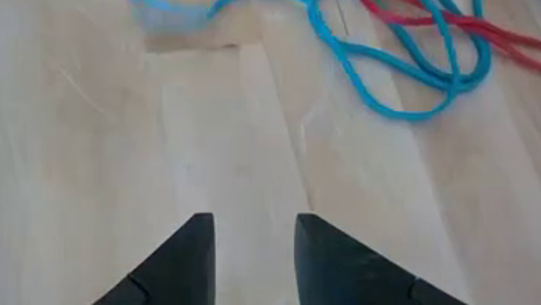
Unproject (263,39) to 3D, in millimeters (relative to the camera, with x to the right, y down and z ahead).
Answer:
(-3, -42, 188)

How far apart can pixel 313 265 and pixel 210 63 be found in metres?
0.105

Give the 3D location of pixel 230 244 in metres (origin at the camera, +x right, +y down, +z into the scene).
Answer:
(-0.013, 0.029, 0.159)

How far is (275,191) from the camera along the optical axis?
0.556 feet

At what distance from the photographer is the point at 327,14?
0.200 m

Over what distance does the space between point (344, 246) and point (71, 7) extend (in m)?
0.137

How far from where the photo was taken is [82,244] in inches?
5.81

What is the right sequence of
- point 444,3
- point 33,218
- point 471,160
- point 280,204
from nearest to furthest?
point 33,218, point 280,204, point 471,160, point 444,3

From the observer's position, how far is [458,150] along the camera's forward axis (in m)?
0.193

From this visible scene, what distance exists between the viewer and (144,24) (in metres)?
0.178

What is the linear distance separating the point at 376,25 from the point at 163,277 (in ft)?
0.515

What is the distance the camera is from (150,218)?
0.511ft

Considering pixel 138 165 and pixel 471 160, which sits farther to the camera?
pixel 471 160

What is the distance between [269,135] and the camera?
176 millimetres

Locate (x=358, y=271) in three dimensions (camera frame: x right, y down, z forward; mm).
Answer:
(13, 18, 79)

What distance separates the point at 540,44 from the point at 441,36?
44 millimetres

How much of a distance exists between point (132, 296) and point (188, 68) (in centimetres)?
12.1

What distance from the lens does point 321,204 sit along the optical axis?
0.565 ft

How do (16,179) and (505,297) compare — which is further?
(505,297)

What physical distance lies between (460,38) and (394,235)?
8.9 cm

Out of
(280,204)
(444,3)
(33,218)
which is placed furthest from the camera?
(444,3)

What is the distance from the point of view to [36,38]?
16.6 centimetres

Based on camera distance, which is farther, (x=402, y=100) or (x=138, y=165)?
(x=402, y=100)
